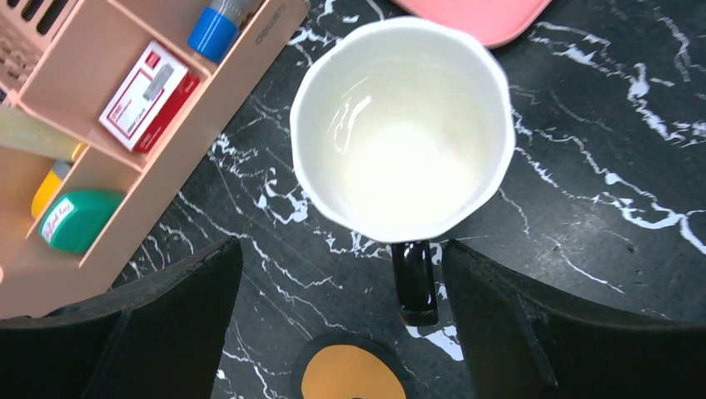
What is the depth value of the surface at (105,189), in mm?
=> 256 mm
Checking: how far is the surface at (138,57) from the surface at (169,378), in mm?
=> 238 mm
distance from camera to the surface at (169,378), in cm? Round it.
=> 9 cm
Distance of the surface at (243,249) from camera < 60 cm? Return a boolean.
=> true
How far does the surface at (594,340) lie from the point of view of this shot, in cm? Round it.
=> 6 cm
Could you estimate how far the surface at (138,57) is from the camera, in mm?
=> 249 mm
